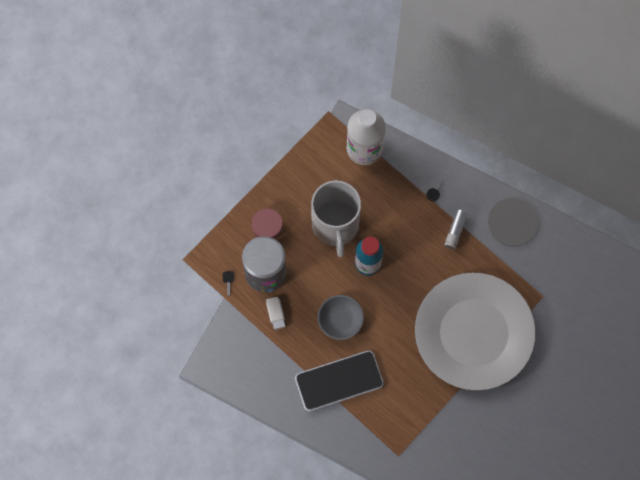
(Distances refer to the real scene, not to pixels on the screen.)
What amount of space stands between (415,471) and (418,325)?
0.25 m

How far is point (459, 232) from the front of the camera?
2723 millimetres

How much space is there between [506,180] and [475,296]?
0.80 m

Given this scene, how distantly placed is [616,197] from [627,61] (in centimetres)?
64.8

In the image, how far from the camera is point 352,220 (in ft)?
8.63

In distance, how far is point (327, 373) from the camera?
2.66 meters

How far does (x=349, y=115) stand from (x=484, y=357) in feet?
1.68

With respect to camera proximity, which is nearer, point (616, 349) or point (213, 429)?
point (616, 349)

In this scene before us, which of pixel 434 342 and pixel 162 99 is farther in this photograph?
pixel 162 99

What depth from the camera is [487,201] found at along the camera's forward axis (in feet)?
9.05

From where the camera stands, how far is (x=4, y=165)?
11.353 ft

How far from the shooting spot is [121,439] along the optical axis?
3.29 meters

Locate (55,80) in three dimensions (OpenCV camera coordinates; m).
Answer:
(-0.610, -0.368, 3.518)

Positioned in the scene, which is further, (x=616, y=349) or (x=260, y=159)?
(x=260, y=159)

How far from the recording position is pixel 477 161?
3463 millimetres

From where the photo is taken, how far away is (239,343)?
2.69 m

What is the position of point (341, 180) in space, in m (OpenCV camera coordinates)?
(0.039, -0.108, 2.769)
